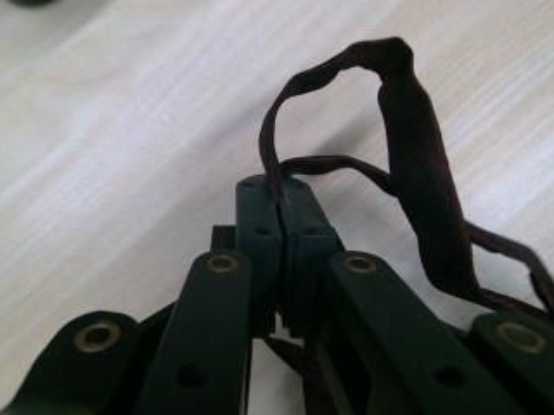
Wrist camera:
Quick one: the point at (14, 182) or the point at (281, 260), which is farther out from the camera? the point at (14, 182)
how about the point at (516, 173), is it farther than 26 centimetres from the camera
(Y/N) N
How far is the point at (135, 272) from me, looking through this camera? Round it. Don't use digits. thirteen centimetres
How far from the camera would you say the point at (37, 92) is? Round it. Don't use digits. thirteen centimetres
